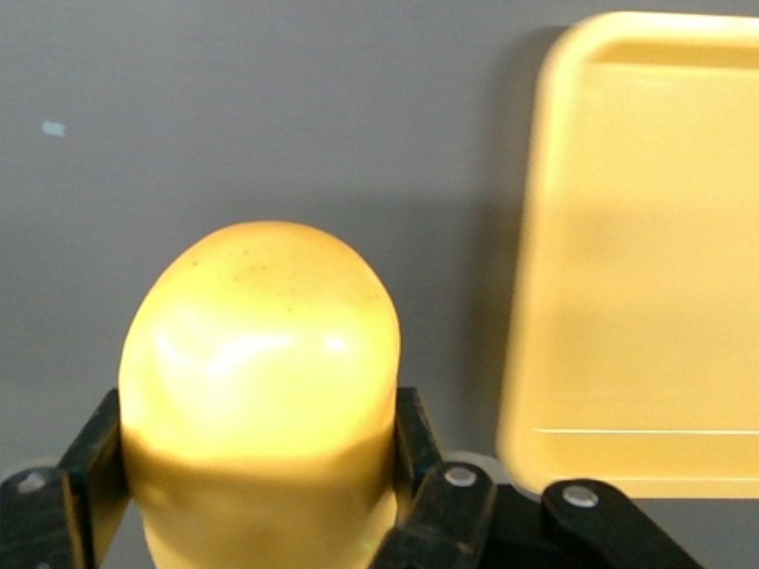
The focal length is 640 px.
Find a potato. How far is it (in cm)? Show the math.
Location: (263, 397)
Opposite edges: (119, 407), (395, 407)
Apparent size = 395 − 119 = 276 px
True size ≈ 6.2 cm
Distance = focal length × true size ÷ apparent size = 640 × 6.2 ÷ 276 = 14.4 cm
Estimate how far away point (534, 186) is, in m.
0.318
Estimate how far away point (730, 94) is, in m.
0.340
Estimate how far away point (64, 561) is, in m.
0.087
